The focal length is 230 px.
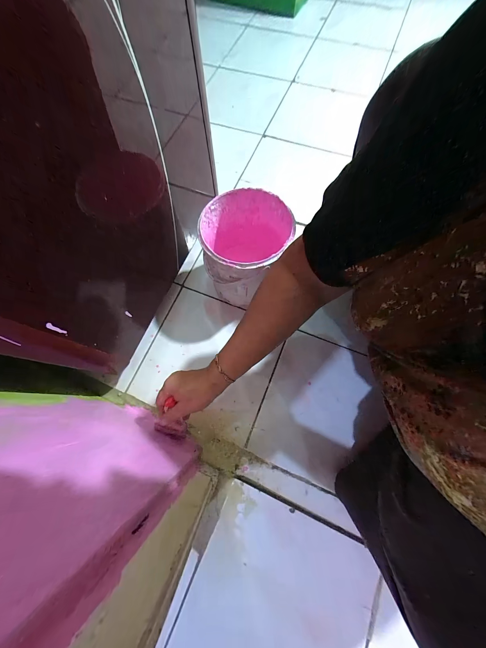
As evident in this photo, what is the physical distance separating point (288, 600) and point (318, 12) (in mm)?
2047

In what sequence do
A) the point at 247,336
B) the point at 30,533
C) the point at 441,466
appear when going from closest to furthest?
the point at 30,533 < the point at 441,466 < the point at 247,336

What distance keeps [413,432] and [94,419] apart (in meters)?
0.401

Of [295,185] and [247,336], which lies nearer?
[247,336]

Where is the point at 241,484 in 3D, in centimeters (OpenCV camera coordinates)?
(-0.4, 31.0, 43.4)

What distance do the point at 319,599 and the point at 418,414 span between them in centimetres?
44.9

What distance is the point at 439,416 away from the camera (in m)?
0.168

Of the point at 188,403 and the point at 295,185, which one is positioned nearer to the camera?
the point at 188,403

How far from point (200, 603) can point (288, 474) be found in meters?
0.247

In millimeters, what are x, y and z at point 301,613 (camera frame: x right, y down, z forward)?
(99, 493, 379)

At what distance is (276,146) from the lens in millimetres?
803

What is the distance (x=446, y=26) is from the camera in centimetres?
120.3

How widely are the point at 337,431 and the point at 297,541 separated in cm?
20.9

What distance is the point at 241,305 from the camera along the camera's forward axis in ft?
1.838

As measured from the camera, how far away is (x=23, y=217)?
0.426 m

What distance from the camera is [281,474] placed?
459 mm

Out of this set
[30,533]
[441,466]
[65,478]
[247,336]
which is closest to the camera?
[30,533]

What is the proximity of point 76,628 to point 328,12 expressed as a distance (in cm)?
192.8

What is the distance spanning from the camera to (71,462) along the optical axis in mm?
207

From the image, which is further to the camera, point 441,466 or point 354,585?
point 354,585

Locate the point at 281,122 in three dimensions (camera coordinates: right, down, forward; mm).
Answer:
(137, -727, 860)

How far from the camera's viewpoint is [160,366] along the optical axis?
0.531 metres

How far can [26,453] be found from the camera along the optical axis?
0.191 metres
